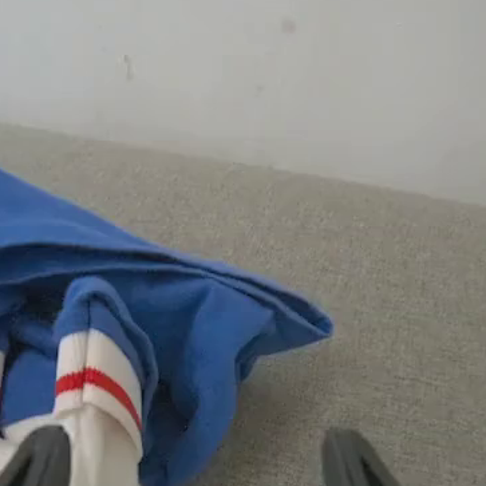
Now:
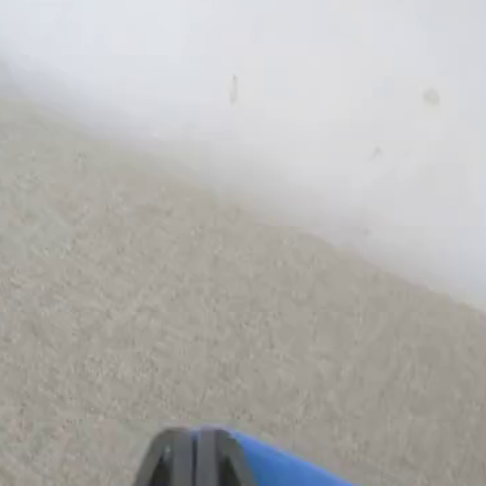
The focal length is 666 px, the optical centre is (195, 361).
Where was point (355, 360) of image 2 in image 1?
[270, 217]
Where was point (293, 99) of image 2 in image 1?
[181, 62]
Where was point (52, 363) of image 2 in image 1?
hidden
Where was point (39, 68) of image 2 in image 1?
out of view
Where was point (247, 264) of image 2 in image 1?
[166, 173]
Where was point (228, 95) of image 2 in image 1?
[127, 74]
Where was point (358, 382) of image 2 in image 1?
[275, 229]
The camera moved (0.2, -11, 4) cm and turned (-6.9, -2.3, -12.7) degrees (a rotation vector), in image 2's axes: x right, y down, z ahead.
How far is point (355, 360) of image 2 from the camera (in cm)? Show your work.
Match in image 1: (270, 217)
Lens distortion: small
Without the rotation = (270, 217) rotated by (6.9, 2.3, 12.7) degrees = (340, 154)
Disparity in y = 154 − 360 = -206 px
Pixels from centre = 154 − 361 = -207 px
Depth = (focal length × move down − pixels from centre × move ahead) / disparity = (666 × (-11) − (-207) × 4) / (-206) = (-7326 − (-828)) / (-206) = -6498 / (-206) = 31.5 cm
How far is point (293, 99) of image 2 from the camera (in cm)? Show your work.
Match in image 1: (181, 62)
Lens distortion: small
Without the rotation = (181, 62) rotated by (6.9, 2.3, 12.7) degrees = (287, -33)
Disparity in y = -33 − 99 = -132 px
Pixels from centre = -33 − 361 = -394 px
Depth = (focal length × move down − pixels from centre × move ahead) / disparity = (666 × (-11) − (-394) × 4) / (-132) = (-7326 − (-1576)) / (-132) = -5750 / (-132) = 43.6 cm
